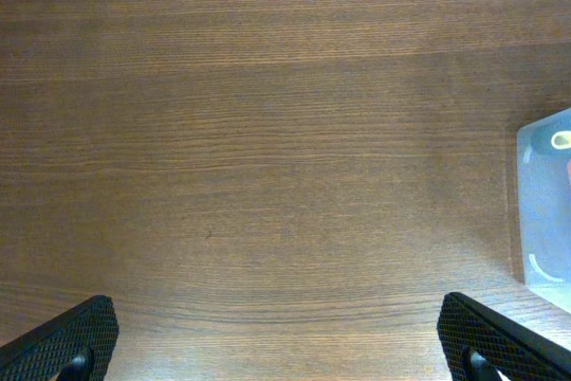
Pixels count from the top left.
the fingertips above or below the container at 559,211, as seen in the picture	below
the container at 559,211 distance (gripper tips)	12.5 inches
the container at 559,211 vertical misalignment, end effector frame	2.9 inches down
